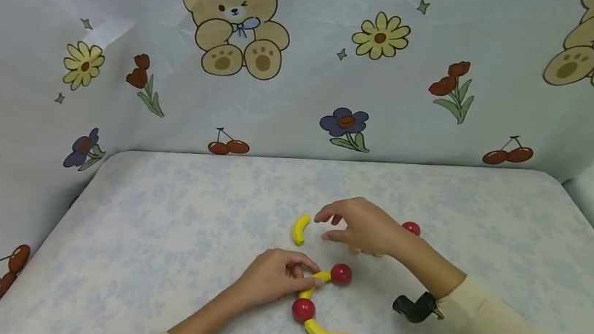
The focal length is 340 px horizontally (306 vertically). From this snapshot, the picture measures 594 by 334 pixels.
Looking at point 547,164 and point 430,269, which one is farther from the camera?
point 547,164

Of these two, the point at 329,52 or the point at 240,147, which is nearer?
the point at 329,52

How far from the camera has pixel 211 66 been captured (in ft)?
2.04

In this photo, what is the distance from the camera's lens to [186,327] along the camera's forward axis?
454 mm

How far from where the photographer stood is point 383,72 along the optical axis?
23.65 inches

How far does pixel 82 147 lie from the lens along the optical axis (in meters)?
0.64

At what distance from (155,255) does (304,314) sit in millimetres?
277

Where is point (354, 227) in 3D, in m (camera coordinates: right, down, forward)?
(0.078, 0.091, 0.475)

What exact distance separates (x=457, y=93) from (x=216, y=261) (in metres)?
0.56

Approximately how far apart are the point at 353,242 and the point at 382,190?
262mm

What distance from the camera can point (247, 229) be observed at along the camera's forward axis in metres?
0.64

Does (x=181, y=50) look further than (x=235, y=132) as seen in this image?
No

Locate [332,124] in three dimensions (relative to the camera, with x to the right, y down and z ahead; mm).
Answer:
(75, -99, 711)

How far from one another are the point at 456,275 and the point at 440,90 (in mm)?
385

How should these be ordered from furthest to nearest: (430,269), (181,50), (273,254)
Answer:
(181,50) > (273,254) > (430,269)

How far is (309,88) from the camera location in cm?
64.9

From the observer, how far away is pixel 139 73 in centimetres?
67.1

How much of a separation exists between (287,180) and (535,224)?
48.1 cm

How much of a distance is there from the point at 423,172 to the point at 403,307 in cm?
35.2

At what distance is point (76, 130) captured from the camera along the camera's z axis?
0.59 meters

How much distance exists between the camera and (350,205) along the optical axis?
49.9 cm

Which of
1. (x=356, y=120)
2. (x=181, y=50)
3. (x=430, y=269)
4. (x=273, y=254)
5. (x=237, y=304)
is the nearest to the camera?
(x=430, y=269)

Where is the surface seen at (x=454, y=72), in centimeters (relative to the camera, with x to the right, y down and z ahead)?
(28.4, -18.8, 61.3)
